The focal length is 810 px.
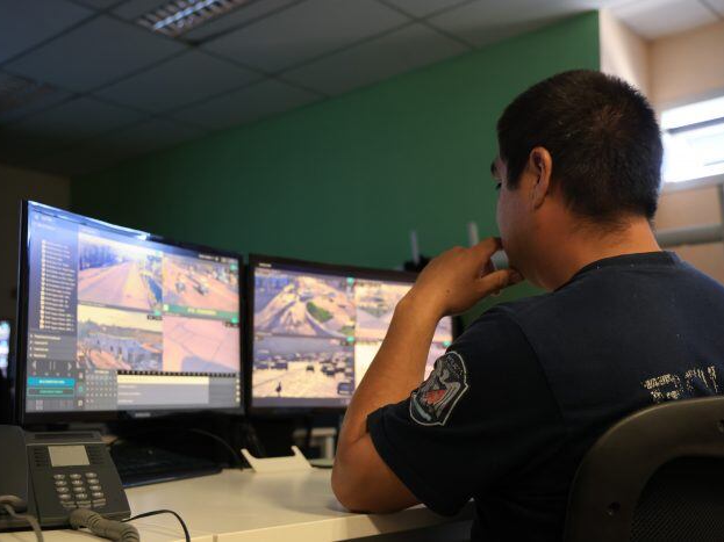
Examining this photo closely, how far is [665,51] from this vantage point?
3595mm

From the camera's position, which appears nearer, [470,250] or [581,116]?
[581,116]

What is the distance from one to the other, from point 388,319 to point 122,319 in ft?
2.43

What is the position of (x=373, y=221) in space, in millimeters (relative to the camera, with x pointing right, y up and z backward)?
(60, 258, -4196)

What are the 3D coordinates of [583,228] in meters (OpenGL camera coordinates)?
(0.29, 0.06, -1.06)

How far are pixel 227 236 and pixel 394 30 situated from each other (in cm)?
189

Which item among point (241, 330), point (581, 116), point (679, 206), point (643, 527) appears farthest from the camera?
point (679, 206)

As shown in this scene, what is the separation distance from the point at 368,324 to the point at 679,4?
2.23m

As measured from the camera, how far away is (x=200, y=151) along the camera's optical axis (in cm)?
521

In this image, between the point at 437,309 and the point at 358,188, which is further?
the point at 358,188

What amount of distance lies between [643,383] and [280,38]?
3161 mm

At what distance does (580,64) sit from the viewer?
344 cm

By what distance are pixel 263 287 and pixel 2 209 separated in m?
4.65

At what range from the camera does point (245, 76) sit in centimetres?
418

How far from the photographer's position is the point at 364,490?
3.37ft

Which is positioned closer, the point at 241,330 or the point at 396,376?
the point at 396,376

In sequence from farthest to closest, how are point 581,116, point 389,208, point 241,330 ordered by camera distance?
point 389,208 > point 241,330 > point 581,116

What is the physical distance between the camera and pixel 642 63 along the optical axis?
3.59m

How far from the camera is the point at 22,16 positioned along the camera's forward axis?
3500 mm

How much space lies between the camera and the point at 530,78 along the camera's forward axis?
3.61 metres

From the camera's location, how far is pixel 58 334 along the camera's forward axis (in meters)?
1.30

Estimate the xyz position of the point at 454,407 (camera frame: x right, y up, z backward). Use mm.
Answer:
(105, -154, -913)

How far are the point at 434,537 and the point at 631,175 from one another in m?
0.64
